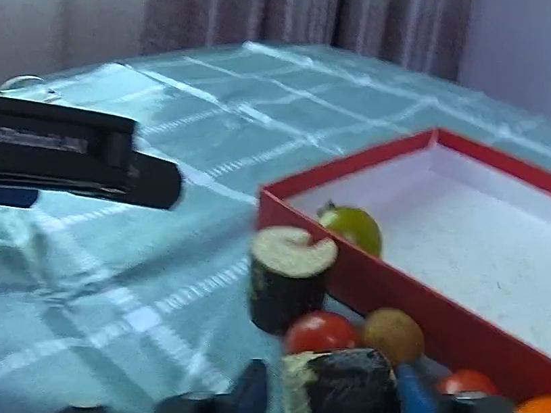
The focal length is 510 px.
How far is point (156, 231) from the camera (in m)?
0.256
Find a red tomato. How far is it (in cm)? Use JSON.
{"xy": [320, 332], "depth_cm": 18.2}
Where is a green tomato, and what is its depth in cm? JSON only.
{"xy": [353, 228], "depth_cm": 23.2}
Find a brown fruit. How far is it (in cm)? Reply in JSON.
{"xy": [394, 334], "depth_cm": 18.9}
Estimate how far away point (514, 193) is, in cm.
34.5
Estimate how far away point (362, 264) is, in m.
0.210
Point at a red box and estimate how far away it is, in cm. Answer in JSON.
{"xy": [542, 354], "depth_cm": 16.9}
